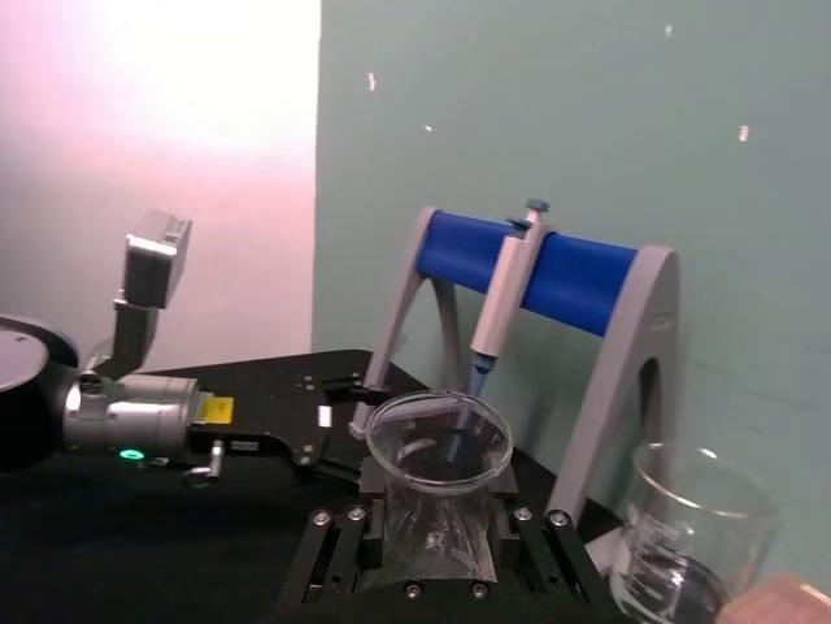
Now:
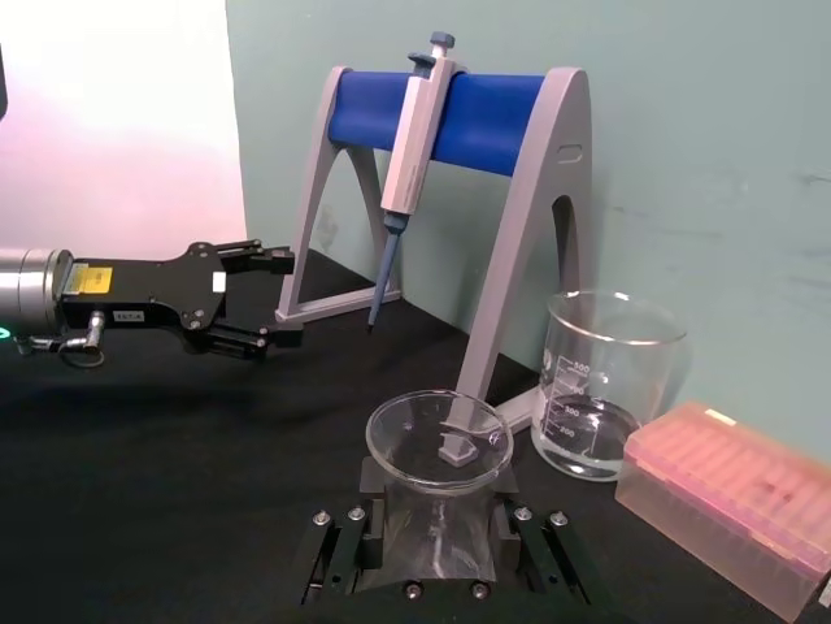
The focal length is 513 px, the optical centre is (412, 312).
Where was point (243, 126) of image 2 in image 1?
[321, 232]
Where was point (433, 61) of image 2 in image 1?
[529, 225]
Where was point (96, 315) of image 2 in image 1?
[218, 444]
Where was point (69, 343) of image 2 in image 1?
[193, 471]
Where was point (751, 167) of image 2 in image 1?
out of view
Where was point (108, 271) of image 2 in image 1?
[230, 401]
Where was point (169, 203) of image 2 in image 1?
[246, 297]
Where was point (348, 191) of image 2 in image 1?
[421, 305]
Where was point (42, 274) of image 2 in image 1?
[179, 406]
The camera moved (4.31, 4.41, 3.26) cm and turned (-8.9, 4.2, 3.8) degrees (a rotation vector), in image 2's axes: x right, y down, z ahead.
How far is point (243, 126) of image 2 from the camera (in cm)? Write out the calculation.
In image 1: (321, 232)
Lens distortion: small
Without the rotation = (321, 232) rotated by (8.9, -4.2, -3.8) degrees = (269, 154)
Disparity in y = 154 - 126 = 28 px
Pixels from centre = 154 - 312 = -158 px
Depth = (focal length * move down - pixels from centre * move ahead) / disparity = (513 * 4.41 - (-158) * 3.26) / 28 = (2262.33 - (-515.08)) / 28 = 2777.41 / 28 = 99.2 cm
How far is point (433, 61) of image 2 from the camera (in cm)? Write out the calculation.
In image 1: (529, 225)
Lens distortion: small
Without the rotation = (529, 225) rotated by (8.9, -4.2, -3.8) degrees = (485, 135)
Disparity in y = 135 - 61 = 74 px
Pixels from centre = 135 - 312 = -177 px
Depth = (focal length * move down - pixels from centre * move ahead) / disparity = (513 * 4.41 - (-177) * 3.26) / 74 = (2262.33 - (-577.02)) / 74 = 2839.35 / 74 = 38.4 cm
